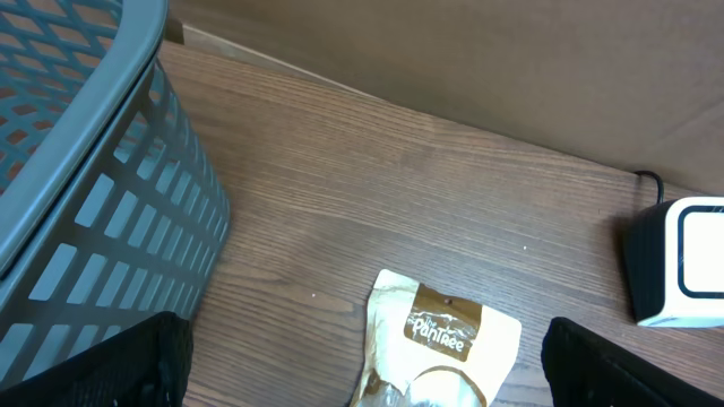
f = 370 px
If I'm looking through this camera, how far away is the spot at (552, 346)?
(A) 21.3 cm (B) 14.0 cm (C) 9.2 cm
C
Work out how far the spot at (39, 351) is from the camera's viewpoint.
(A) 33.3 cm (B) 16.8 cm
B
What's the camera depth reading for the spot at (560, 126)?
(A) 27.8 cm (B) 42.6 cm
B
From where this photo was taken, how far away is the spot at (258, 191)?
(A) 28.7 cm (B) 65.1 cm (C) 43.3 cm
C
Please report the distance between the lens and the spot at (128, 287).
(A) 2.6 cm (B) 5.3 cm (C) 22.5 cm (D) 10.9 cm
C
